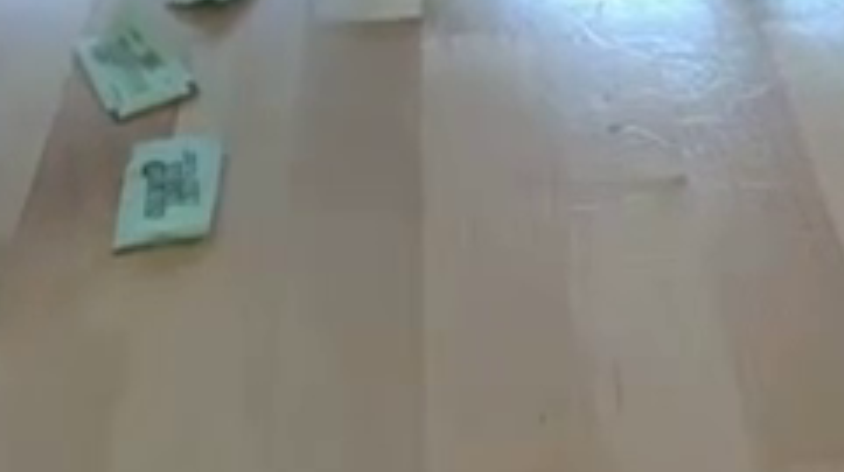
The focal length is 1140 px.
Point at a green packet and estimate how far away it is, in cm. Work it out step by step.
Location: (173, 173)
Opposite edges: (120, 194), (215, 194)
Apparent span = 215 − 120 = 95 px
True span ≈ 3.4 cm
Depth = focal length × true span / apparent span = 1140 × 3.4 / 95 = 40.8 cm
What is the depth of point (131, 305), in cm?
36.8
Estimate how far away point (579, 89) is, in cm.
44.8
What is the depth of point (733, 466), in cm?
32.6
